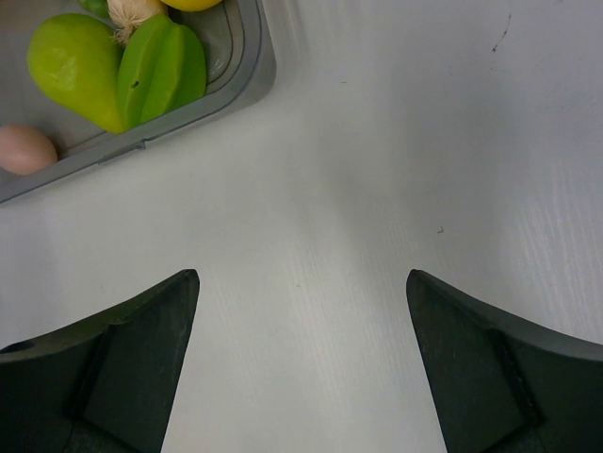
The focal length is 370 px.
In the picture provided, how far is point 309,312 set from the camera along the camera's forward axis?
11.73 inches

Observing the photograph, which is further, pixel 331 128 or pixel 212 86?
pixel 212 86

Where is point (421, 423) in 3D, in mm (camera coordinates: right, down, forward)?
(88, 146, 277)

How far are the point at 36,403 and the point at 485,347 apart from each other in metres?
0.091

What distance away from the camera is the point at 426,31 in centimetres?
24.4

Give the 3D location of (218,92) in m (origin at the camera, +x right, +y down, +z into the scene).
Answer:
(-0.050, -0.079, 0.211)

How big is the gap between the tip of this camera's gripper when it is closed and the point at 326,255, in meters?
0.139

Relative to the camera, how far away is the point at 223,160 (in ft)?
1.012

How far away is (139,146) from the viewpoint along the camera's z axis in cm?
22.1

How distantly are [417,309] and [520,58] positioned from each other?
0.188 metres

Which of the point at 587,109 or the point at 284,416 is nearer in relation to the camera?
the point at 587,109

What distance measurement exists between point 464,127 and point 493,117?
18mm

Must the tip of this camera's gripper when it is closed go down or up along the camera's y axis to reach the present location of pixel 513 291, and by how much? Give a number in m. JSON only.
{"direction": "down", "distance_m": 0.021}

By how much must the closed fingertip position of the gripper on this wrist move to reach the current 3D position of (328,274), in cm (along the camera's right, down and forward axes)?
(2.0, 1.5, 13.9)

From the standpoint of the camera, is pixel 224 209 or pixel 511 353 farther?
pixel 224 209

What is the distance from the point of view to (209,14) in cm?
29.5

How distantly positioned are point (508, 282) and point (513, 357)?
195 millimetres

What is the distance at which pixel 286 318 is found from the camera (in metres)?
0.306

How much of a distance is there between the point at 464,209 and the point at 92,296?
0.365 metres

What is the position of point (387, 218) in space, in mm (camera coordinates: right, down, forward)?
(60, -9, 268)

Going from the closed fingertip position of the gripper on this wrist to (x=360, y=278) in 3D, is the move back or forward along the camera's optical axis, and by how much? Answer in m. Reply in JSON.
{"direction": "forward", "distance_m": 0.131}

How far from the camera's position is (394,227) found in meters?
0.267

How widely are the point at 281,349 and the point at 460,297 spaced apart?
227 millimetres

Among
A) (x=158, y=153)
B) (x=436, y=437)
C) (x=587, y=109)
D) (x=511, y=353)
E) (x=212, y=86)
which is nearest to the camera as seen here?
(x=511, y=353)

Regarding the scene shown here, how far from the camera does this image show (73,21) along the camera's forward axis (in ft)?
0.902

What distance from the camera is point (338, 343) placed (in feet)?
0.959

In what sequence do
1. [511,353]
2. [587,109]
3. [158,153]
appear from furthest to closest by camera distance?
1. [158,153]
2. [587,109]
3. [511,353]
